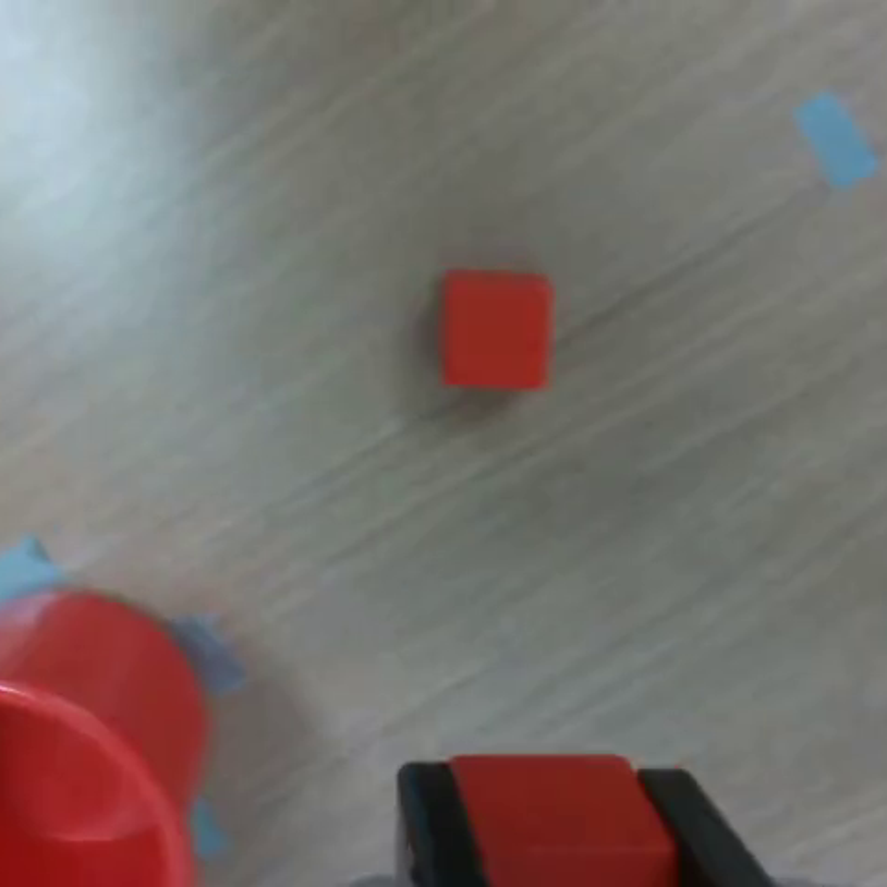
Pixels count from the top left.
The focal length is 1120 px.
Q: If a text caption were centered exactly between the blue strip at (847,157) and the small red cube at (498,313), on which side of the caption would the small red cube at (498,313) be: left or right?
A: left
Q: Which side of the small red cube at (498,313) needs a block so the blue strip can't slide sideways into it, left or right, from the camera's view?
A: right
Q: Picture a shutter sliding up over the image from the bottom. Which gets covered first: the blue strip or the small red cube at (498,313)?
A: the small red cube
